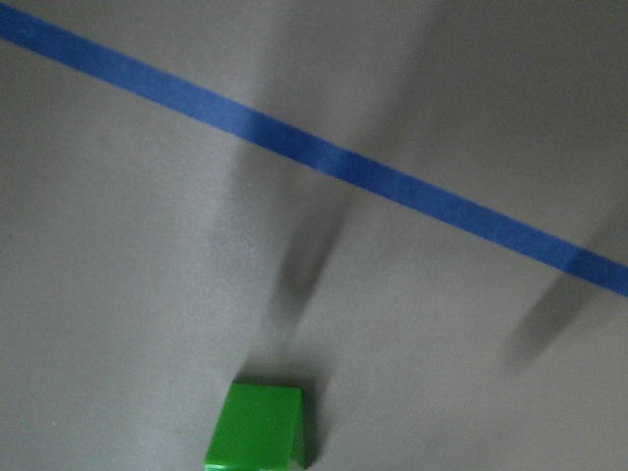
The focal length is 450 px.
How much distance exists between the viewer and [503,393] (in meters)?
0.197

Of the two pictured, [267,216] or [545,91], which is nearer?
[545,91]

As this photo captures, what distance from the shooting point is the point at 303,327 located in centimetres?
19.2

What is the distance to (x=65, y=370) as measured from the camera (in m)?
0.218

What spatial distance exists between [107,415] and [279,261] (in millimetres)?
133

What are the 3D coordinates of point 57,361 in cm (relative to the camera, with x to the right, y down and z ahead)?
(-12.3, 6.1, 21.6)

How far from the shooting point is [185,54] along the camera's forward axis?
0.143 meters

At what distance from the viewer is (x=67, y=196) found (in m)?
0.172

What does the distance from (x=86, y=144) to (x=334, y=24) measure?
0.096m

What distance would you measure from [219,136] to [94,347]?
12.3 cm

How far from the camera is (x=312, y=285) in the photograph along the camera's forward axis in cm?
18.1

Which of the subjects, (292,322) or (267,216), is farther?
(292,322)

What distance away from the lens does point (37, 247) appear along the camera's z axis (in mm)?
186

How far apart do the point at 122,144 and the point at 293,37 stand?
0.234ft

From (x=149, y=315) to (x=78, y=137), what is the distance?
8.0 cm

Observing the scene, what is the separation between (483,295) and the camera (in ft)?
0.573

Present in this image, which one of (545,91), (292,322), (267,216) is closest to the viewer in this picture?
(545,91)

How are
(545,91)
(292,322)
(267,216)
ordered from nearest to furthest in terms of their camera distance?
(545,91), (267,216), (292,322)

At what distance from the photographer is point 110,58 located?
0.477ft

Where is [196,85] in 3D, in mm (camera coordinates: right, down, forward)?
(-38, -48, 147)

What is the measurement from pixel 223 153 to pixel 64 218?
7.3 cm

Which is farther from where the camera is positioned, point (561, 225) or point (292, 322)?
point (292, 322)

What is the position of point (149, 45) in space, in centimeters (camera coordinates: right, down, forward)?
(-5.2, -5.9, 14.2)
